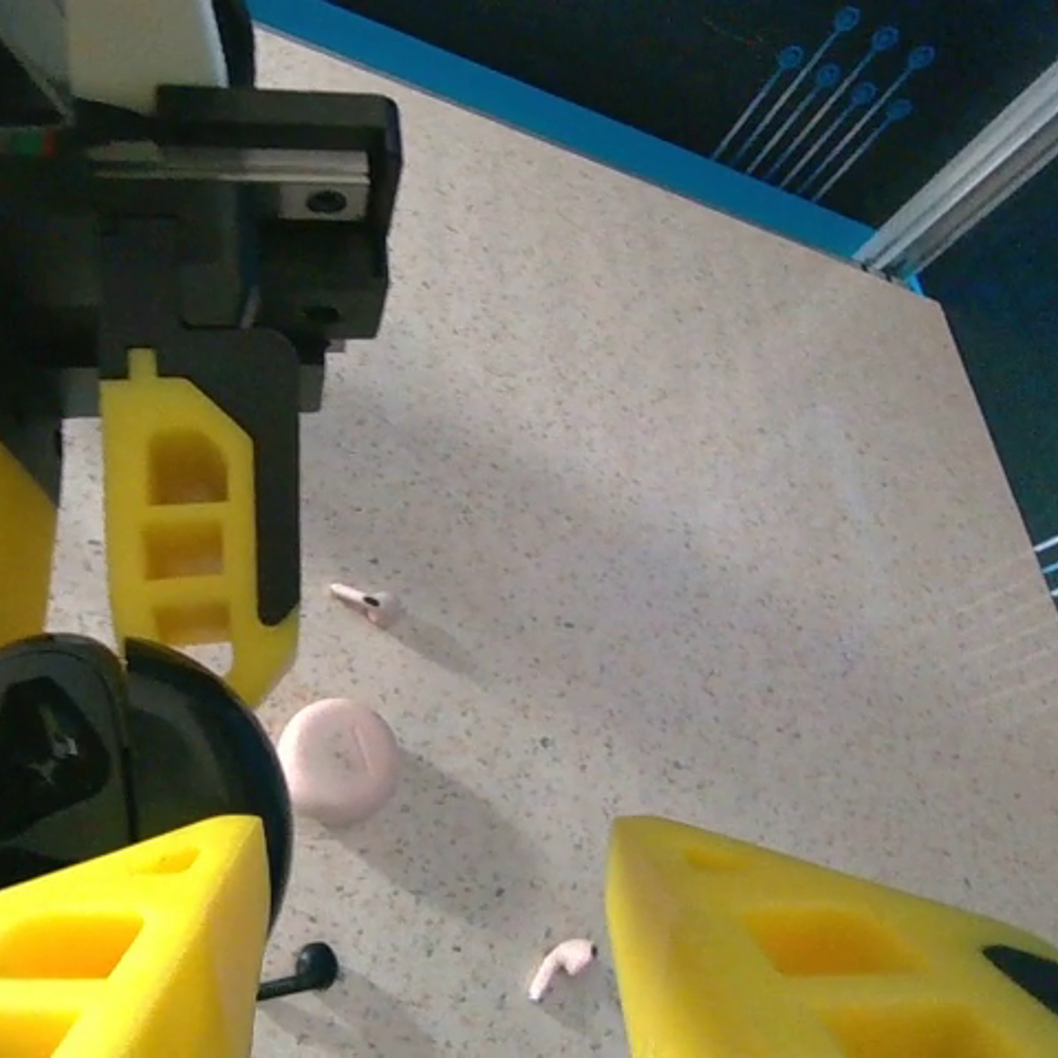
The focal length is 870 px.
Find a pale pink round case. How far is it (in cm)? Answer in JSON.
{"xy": [338, 759], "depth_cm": 33.6}
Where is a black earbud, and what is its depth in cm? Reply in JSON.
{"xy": [318, 964], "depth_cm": 31.1}
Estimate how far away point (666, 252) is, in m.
0.633
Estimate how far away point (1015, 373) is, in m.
0.686
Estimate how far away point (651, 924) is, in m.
0.076
